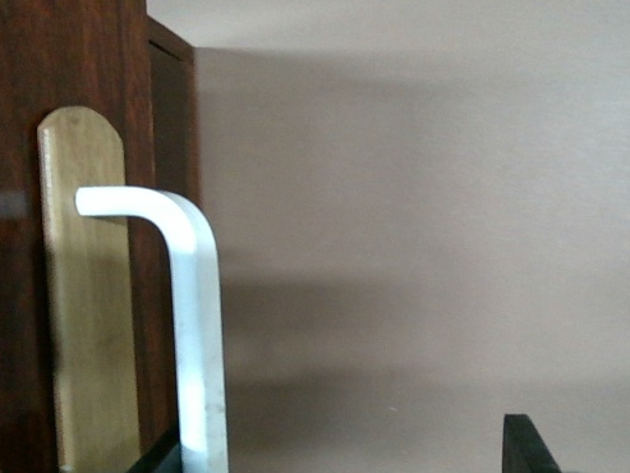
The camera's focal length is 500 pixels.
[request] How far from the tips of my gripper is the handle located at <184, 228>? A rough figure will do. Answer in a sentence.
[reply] The handle located at <184, 228> sits 4 inches from the gripper's fingertips.
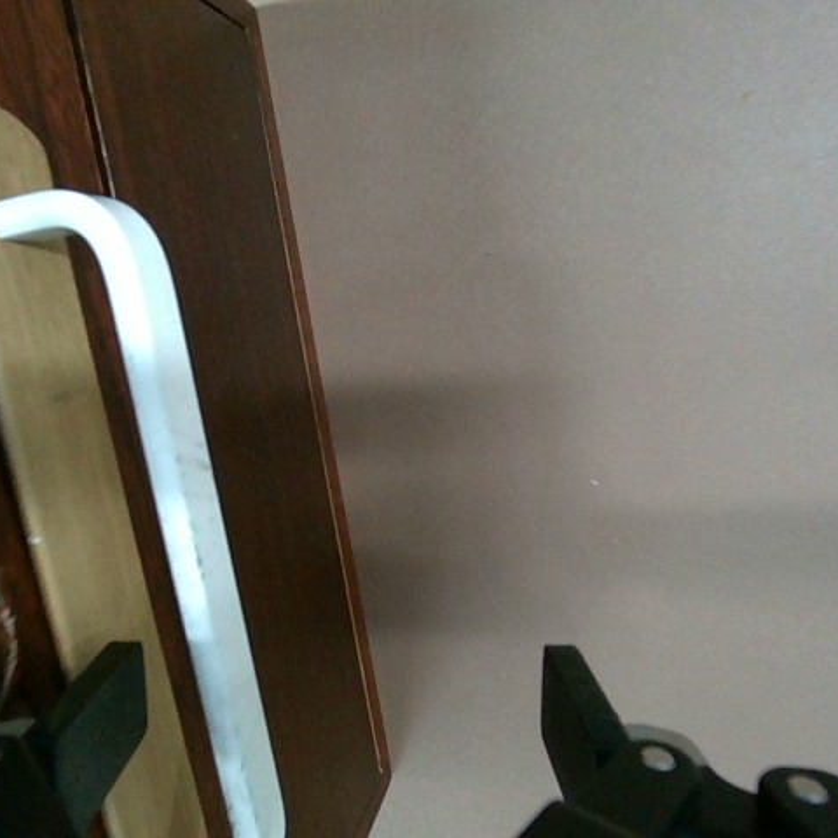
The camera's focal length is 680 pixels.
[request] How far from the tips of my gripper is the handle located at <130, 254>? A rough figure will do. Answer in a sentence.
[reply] The handle located at <130, 254> sits 4 inches from the gripper's fingertips.
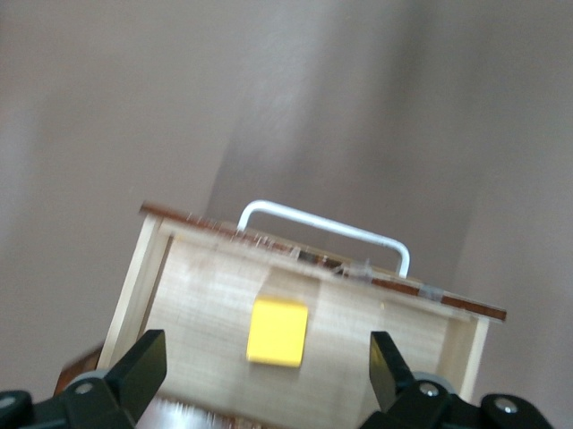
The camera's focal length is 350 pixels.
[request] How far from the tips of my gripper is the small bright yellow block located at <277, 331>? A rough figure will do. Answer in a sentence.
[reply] The small bright yellow block located at <277, 331> sits 6 inches from the gripper's fingertips.
